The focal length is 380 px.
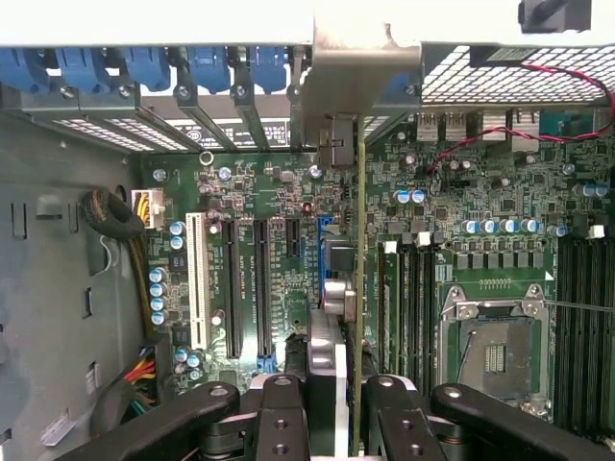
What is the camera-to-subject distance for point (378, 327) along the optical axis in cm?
25.2

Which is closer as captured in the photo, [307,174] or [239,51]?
[239,51]

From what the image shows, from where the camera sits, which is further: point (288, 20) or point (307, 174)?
point (307, 174)

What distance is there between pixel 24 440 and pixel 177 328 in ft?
0.349

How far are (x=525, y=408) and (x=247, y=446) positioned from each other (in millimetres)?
241

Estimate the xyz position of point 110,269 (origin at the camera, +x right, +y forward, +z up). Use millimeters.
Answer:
(-110, 212, -19)

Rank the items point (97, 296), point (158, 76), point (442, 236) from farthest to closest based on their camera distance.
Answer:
point (442, 236) > point (97, 296) > point (158, 76)

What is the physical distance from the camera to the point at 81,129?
0.160 metres

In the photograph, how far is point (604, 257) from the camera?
0.253 metres

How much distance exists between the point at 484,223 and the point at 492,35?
0.560ft

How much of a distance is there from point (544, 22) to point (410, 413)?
4.13 inches

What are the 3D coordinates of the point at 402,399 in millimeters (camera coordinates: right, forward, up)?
(25, 97, -42)

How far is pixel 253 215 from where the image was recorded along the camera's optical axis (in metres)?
0.246

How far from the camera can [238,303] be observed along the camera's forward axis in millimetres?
248

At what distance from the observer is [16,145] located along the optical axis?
14.0 cm

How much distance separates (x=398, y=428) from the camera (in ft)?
0.268

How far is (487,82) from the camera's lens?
0.174 m

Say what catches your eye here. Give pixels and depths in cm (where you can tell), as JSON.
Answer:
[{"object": "gpu", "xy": [360, 250]}, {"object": "empty CPU socket", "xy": [495, 351], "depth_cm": 25.7}, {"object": "metal bracket", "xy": [365, 76]}, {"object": "motherboard", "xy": [249, 192], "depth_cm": 24.5}]
